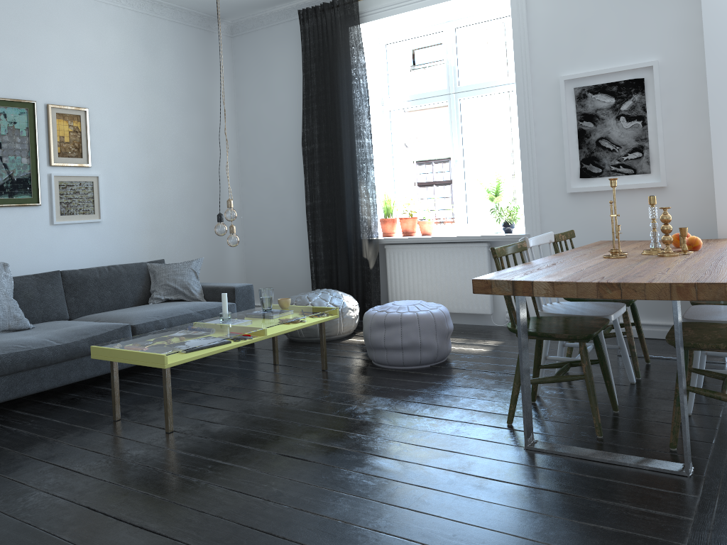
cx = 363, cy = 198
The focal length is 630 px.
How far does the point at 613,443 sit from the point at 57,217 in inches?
170

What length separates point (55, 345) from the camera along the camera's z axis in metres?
3.74

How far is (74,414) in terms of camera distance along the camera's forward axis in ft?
11.3

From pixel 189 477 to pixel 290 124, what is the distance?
423 centimetres

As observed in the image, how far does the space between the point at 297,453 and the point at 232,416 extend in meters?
0.68

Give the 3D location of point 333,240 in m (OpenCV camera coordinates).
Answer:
(-0.28, 0.40, 5.85)

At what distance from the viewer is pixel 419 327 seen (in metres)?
3.99

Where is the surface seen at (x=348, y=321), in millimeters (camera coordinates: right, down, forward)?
(-118, 999, 5073)

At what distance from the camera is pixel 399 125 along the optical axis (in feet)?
20.2

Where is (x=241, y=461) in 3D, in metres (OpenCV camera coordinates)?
(-0.51, 1.11, 2.64)

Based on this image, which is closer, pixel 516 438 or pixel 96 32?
pixel 516 438

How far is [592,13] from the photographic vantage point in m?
4.65

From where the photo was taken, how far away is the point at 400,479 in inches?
93.7

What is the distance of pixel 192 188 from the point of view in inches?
243

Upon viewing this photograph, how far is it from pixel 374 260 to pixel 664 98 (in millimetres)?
2665

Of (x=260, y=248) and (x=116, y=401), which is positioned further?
(x=260, y=248)

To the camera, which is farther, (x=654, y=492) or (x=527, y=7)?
(x=527, y=7)

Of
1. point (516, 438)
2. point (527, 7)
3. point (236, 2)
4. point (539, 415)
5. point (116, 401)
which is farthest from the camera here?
point (236, 2)

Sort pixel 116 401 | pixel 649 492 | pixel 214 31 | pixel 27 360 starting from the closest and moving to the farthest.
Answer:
pixel 649 492 → pixel 116 401 → pixel 27 360 → pixel 214 31

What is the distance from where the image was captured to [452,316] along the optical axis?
546cm

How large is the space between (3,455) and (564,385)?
2827 mm

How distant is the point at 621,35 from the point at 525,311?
2.78 meters

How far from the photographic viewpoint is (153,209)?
577 cm
